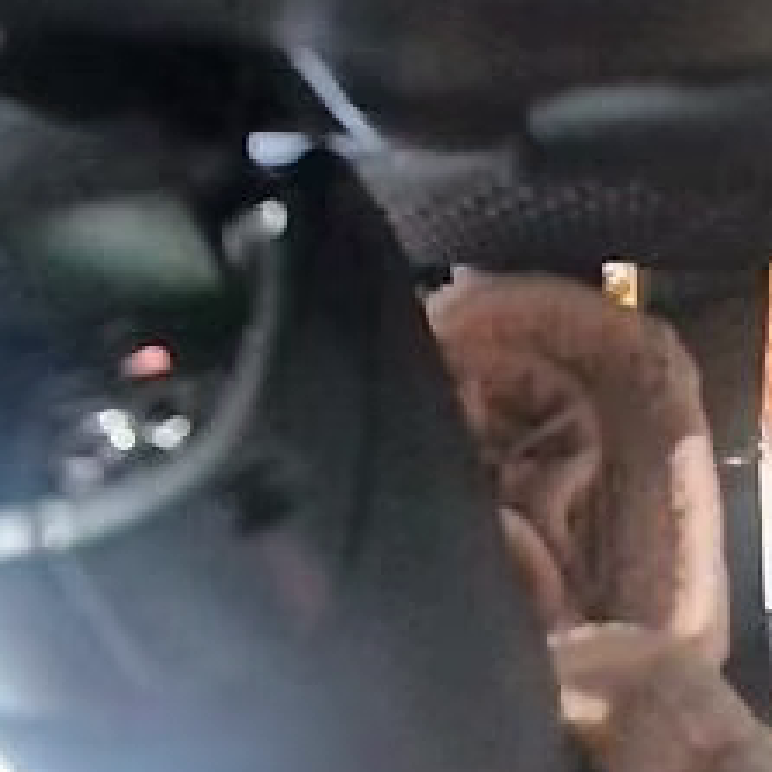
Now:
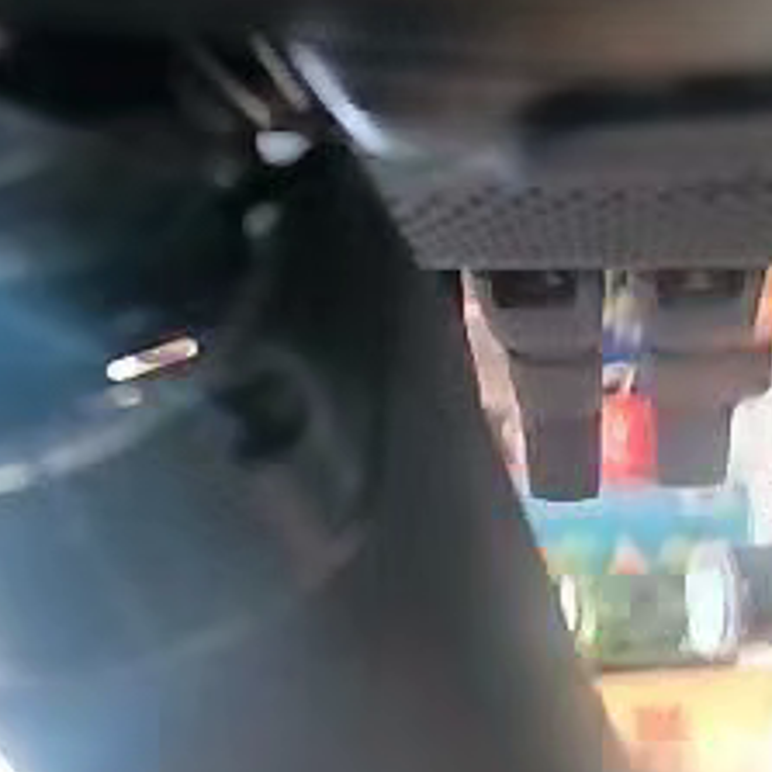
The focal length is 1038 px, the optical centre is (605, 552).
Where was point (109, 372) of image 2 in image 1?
moved
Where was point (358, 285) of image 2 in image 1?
on the gripper
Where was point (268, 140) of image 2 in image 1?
on the gripper
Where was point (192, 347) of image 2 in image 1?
moved
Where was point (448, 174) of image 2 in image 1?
on the gripper
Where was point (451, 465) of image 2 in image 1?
on the gripper
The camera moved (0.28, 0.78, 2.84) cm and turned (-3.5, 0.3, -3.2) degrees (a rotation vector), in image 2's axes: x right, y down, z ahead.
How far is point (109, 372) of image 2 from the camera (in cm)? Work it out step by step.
Same point in image 1: it moved, so can't triangulate
Estimated depth ≈ 5.3 cm
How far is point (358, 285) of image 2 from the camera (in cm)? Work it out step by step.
Same point in image 1: it moves with the camera, so can't triangulate
Estimated depth ≈ 6.0 cm
